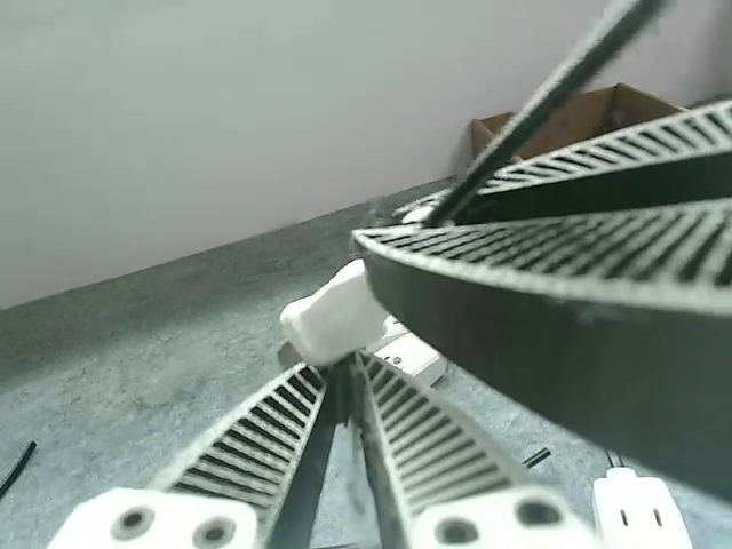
### Where along the depth axis is the white block at (329,321), counting from the camera? I need it in millimetres. Leave out the unit.
112

### Find the distance between the spot at (81,87) and the camera. I need it in millimetres. Leave out the unit.
393

### closer one? the spot at (129,76) / the spot at (476,293)
spot at (476,293)

